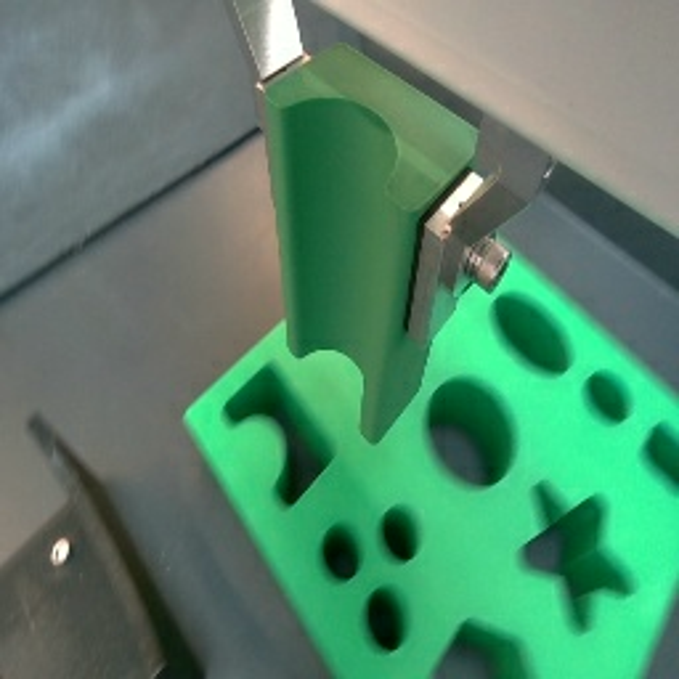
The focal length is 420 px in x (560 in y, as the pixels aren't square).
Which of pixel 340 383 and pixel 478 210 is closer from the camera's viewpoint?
pixel 478 210

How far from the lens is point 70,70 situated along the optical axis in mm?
347

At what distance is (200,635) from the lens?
23.9 centimetres

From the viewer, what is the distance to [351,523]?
0.719 feet

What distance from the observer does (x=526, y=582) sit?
209 millimetres

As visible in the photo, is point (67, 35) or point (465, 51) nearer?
point (465, 51)

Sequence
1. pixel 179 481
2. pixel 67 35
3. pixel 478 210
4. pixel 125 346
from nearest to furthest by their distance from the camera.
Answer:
pixel 478 210, pixel 179 481, pixel 125 346, pixel 67 35

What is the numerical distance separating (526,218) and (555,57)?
0.365 meters

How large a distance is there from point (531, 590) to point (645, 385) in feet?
0.434

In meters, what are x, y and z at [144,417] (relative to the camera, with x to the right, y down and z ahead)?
(-0.134, 0.042, 0.295)

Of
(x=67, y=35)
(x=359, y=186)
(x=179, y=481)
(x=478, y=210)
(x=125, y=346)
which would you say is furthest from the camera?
(x=67, y=35)

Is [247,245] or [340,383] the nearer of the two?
[340,383]

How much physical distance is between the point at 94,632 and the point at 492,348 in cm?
26.9

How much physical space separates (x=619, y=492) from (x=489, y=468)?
2.86 inches

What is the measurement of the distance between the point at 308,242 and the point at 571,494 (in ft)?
0.604

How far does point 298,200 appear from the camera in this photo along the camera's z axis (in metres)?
0.146

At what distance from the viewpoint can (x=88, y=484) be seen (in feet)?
0.765

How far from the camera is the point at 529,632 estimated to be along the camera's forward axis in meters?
0.199

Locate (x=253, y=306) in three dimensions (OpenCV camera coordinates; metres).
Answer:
(-0.064, -0.020, 0.339)

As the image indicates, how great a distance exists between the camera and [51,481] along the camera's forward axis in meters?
0.273

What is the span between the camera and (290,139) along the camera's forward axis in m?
0.132

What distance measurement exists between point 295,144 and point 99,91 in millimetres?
317

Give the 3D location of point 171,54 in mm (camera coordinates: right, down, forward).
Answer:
(-151, -200, 384)
